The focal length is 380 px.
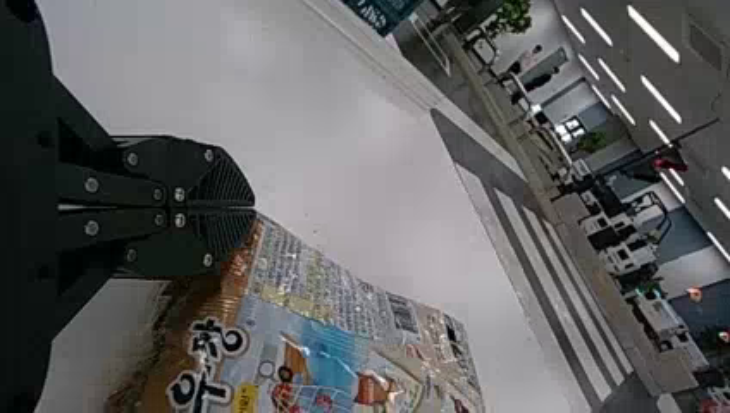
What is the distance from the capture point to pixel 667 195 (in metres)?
10.220

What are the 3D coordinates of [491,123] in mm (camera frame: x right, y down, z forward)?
(2136, -1452, 6611)

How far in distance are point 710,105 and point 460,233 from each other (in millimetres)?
7177

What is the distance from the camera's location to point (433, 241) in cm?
43.3

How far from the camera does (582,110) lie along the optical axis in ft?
29.813

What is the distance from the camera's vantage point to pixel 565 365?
294.5 cm

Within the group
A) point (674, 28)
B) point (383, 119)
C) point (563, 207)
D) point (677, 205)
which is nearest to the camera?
point (383, 119)

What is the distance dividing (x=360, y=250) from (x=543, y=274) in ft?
13.459

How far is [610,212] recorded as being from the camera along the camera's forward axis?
888.0cm

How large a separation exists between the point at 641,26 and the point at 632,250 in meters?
4.661

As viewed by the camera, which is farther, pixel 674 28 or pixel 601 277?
pixel 601 277

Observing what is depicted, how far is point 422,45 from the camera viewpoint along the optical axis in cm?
551.3

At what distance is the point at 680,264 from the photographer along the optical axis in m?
10.132

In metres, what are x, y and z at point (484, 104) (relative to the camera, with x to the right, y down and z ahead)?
(2.143, -1.902, 7.031)

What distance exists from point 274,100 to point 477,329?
0.312 meters

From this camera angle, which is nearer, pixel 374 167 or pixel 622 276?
pixel 374 167

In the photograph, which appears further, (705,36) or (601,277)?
(601,277)

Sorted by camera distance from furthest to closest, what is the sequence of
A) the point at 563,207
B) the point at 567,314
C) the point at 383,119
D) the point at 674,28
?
1. the point at 563,207
2. the point at 674,28
3. the point at 567,314
4. the point at 383,119

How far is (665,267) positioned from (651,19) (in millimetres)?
7672

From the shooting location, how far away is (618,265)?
787.6 cm

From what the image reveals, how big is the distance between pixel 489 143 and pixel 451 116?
4.344 feet

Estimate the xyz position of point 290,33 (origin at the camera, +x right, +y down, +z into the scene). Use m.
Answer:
(-0.097, -0.205, 0.445)

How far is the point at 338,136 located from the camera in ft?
1.307
